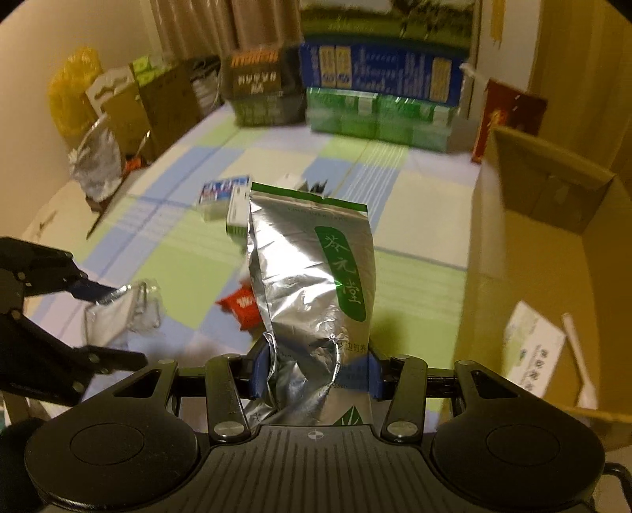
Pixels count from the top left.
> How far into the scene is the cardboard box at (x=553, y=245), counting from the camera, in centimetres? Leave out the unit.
33.2
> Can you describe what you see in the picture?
A black gripper holds a shiny packet over a checked tablecloth, with an open cardboard box on the right, another robot arm on the left and assorted packages around the table.
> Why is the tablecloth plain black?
It isn't; it's checked in pale blue, green and white.
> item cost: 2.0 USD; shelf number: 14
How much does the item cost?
2.0 USD
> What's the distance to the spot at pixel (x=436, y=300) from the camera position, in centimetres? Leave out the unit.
31.6
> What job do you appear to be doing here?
Picking up a packet, possibly to box it
